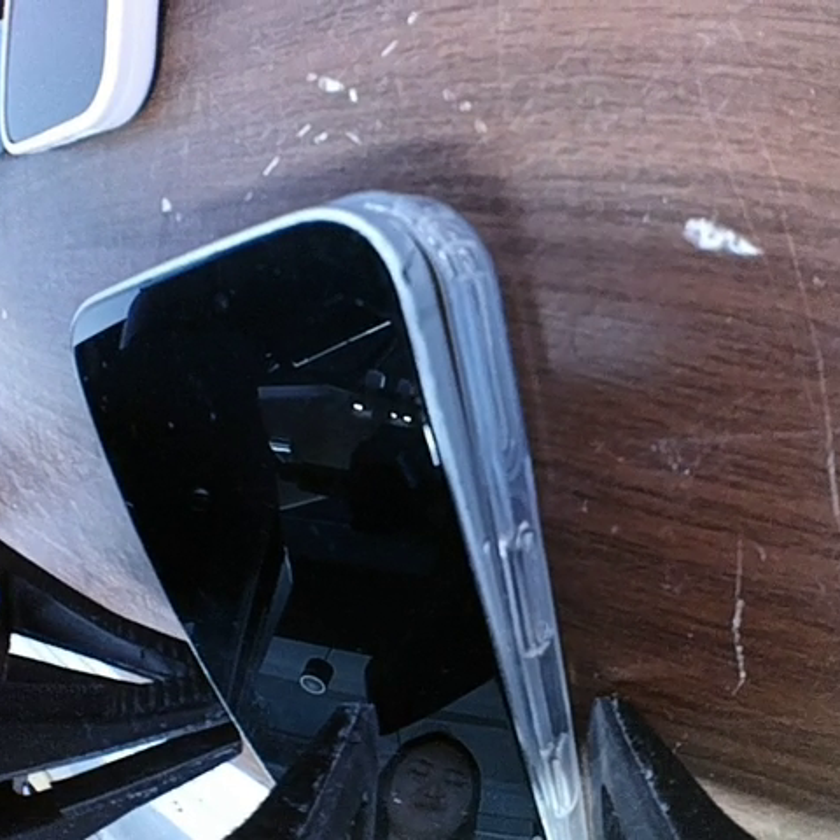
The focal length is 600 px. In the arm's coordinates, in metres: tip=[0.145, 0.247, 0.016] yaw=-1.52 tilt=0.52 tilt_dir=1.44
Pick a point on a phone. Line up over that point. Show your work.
Phone: pixel (301, 394)
Where the gripper would land: (482, 733)
Offset right in the image ≈ -0.024 m
Offset up in the image ≈ 0.059 m
Image right, in the arm's axes = (cos(yaw), sin(yaw)) = (cos(-1.52), sin(-1.52)) = (0.051, -0.999)
Image up, in the arm's axes = (-sin(yaw), cos(yaw)) = (0.999, 0.051)
Move = offset right * image right + offset up * image up = -0.024 * (0.051, -0.999) + 0.059 * (0.999, 0.051) = (0.058, 0.027) m
New position = tip + move = (0.145, 0.247) + (0.058, 0.027) = (0.203, 0.274) m
Distance to move = sqrt(0.058^2 + 0.027^2) = 0.064 m
Lined up to begin with (within 0.02 m)? 0.064 >= 0.02, so no
